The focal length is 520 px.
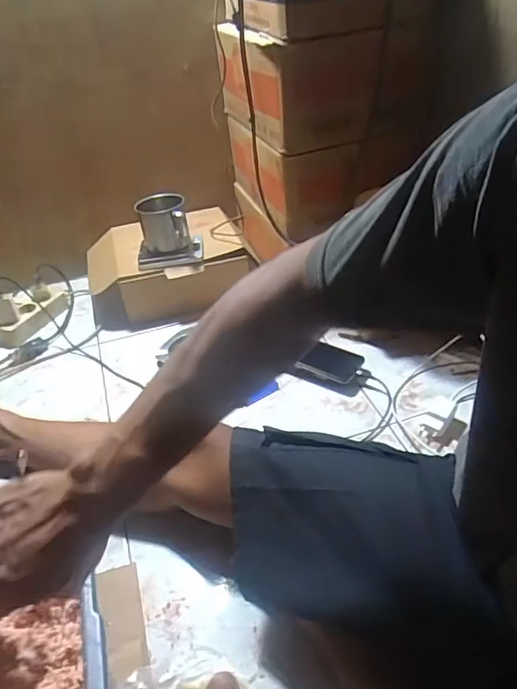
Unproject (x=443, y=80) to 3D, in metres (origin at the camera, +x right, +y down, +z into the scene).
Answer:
(0.319, -0.455, 0.911)

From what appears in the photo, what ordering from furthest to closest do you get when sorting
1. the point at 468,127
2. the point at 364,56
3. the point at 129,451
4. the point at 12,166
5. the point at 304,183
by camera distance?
the point at 12,166 → the point at 304,183 → the point at 364,56 → the point at 129,451 → the point at 468,127

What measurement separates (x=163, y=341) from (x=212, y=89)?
0.62m

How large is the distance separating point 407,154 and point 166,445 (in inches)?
31.21

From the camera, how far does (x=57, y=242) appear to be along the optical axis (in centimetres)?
120.5

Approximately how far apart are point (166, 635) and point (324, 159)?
733 mm

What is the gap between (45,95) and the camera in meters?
1.09

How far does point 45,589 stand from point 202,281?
0.72 metres

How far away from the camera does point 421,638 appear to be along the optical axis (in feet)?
1.45

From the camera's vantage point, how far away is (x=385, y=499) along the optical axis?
21.01 inches

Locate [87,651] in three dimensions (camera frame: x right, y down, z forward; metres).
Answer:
(-0.145, 0.260, 0.436)

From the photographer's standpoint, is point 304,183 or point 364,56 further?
point 304,183

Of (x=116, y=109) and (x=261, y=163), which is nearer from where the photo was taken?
(x=261, y=163)

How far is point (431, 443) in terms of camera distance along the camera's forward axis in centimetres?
74.4

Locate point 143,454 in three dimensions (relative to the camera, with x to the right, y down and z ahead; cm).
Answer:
(-8.4, 8.1, 38.0)

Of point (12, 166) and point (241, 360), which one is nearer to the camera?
point (241, 360)

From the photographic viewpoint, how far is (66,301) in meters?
1.11

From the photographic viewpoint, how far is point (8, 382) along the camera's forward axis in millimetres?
935

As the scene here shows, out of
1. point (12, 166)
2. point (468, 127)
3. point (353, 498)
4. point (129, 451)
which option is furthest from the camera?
point (12, 166)

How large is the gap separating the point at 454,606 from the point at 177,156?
1.18 metres

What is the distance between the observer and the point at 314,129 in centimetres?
86.4

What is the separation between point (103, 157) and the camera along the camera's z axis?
1.23m

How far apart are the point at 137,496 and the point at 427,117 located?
85.3 cm
